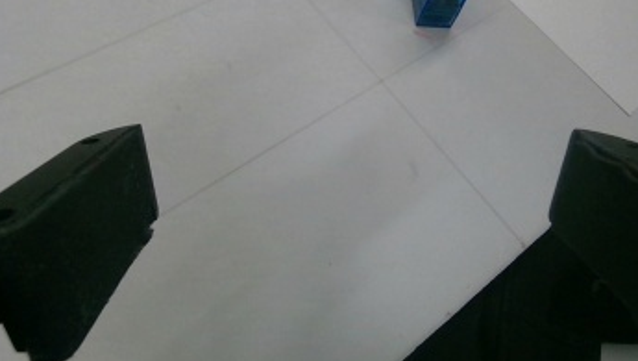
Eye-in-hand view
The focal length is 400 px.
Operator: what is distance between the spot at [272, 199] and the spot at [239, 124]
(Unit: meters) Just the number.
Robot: 0.040
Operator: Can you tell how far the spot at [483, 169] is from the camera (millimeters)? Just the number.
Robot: 196
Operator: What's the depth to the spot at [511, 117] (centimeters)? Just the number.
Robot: 20.8
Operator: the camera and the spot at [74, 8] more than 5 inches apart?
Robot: yes
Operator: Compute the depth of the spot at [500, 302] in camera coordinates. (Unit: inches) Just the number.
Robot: 6.8
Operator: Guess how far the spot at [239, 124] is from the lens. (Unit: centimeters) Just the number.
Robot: 19.0
